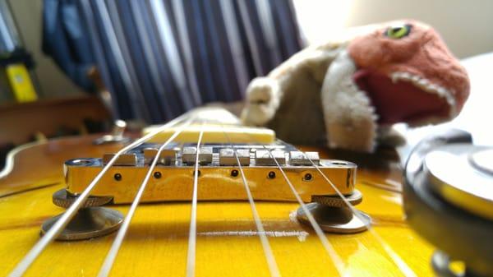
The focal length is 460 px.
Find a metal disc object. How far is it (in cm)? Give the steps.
Location: (87, 223)
Edges: (41, 231), (122, 218)
Apparent size = sqrt((122 - 41)**2 + (231 - 218)**2) = 82 px
Physical size ~ 2.4 cm
Distance = focal length * physical size / apparent size = 460 * 2.4 / 82 = 13.5 cm
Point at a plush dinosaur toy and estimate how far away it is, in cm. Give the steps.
Location: (360, 88)
Edges: (241, 114), (463, 68)
Apparent size = sqrt((463 - 241)**2 + (114 - 68)**2) = 227 px
Physical size ~ 11.3 cm
Distance = focal length * physical size / apparent size = 460 * 11.3 / 227 = 22.9 cm
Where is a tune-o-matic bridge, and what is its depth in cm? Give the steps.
Location: (213, 173)
Edges: (65, 173), (353, 173)
Apparent size = 353 - 65 = 288 px
Physical size ~ 8.8 cm
Distance = focal length * physical size / apparent size = 460 * 8.8 / 288 = 14.1 cm
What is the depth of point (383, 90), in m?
0.224
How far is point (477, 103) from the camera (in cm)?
26.0
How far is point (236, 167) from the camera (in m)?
0.137
